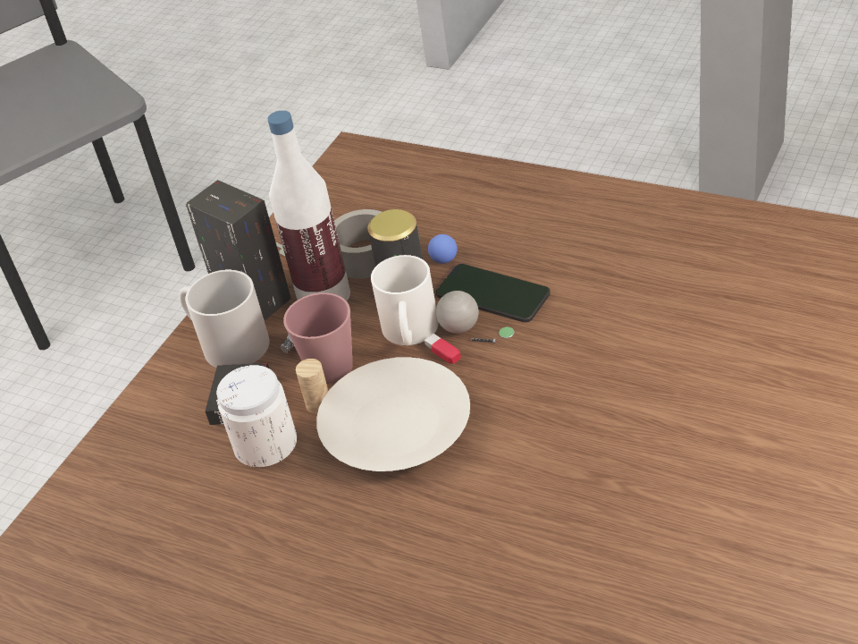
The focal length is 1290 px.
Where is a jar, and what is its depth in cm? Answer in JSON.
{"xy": [256, 416], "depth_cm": 153.0}
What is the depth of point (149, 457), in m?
1.63
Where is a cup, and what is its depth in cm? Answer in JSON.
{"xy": [318, 323], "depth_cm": 169.9}
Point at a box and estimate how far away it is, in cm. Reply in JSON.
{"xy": [239, 241], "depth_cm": 169.5}
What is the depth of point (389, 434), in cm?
159.9
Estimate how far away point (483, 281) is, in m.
1.78
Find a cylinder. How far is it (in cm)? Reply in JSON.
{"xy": [312, 383], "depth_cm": 161.1}
